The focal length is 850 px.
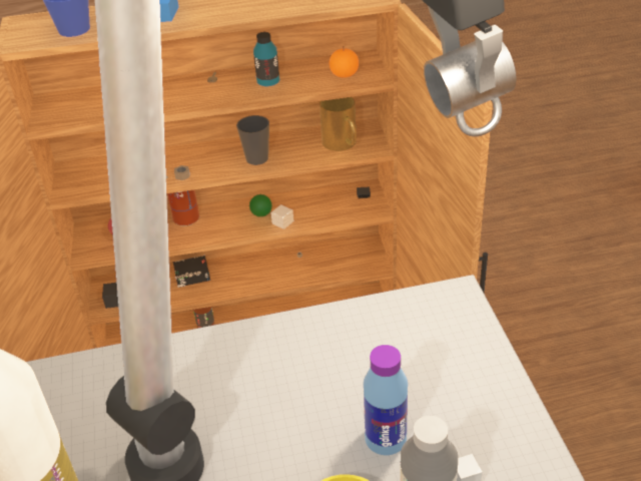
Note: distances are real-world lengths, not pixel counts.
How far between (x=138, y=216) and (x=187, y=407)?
0.222 metres

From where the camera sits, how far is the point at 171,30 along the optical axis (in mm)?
1647

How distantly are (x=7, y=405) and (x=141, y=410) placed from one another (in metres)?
0.163

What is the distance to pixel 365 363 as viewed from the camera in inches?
38.44

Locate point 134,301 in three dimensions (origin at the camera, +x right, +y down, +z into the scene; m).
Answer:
(-0.157, 0.051, 0.716)

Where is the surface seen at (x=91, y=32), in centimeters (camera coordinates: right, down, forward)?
(-45.0, -40.8, 165.9)

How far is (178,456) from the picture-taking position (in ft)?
2.768

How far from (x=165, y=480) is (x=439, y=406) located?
11.88 inches

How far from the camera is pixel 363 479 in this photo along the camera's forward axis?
825mm

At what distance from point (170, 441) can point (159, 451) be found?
0.014m

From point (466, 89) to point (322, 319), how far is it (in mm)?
322

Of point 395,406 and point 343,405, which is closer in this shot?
point 395,406

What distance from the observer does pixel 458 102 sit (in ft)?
3.201

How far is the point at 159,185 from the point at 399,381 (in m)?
0.310

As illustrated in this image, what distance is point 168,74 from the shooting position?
1.877m

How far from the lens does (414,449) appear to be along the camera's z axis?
0.751 metres

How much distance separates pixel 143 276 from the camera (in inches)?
27.65

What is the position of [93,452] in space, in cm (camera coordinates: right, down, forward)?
(-24.2, 22.6, 90.1)

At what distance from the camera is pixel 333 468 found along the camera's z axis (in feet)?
2.855
